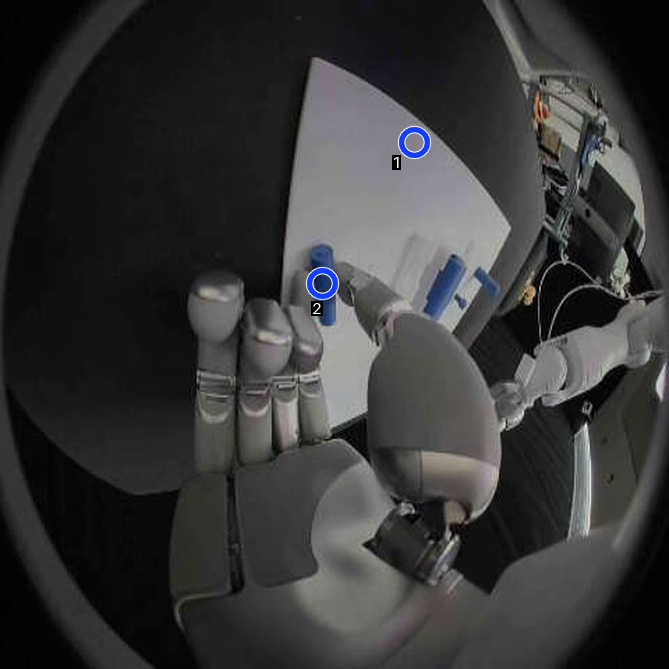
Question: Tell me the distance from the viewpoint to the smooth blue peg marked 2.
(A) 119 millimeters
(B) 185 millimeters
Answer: A

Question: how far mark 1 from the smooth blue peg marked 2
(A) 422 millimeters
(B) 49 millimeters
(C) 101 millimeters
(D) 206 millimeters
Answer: C

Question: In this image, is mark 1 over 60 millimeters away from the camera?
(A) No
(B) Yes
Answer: B

